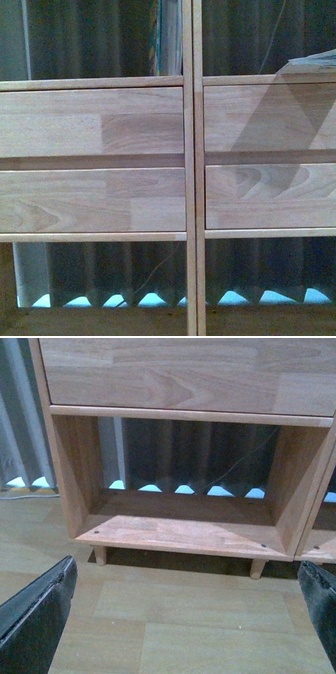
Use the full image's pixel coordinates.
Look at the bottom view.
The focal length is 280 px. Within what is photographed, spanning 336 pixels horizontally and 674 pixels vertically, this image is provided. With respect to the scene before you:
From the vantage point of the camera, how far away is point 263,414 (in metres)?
0.527

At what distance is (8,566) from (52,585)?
92.6 cm

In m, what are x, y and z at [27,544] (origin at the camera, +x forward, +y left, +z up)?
(0.954, 0.488, -0.135)

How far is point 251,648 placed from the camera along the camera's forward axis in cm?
63.9

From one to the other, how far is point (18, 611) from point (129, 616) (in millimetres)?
688

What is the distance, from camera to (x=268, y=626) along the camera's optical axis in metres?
0.693

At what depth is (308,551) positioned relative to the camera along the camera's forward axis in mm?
726

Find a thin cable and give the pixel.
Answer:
(239,460)

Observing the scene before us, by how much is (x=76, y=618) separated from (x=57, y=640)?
68.6 centimetres

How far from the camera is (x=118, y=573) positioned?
32.94 inches

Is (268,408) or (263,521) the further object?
(263,521)

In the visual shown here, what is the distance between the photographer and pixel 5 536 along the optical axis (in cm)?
98.5

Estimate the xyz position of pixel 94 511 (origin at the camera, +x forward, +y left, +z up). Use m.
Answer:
(0.859, 0.226, -0.018)

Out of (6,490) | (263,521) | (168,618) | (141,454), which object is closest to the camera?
(168,618)

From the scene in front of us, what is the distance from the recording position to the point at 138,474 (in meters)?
1.029

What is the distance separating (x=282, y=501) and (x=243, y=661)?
409 millimetres

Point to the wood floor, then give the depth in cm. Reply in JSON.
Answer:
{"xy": [169, 617], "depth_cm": 70.5}

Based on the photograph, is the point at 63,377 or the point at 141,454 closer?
the point at 63,377

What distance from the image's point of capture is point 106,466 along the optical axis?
3.312ft
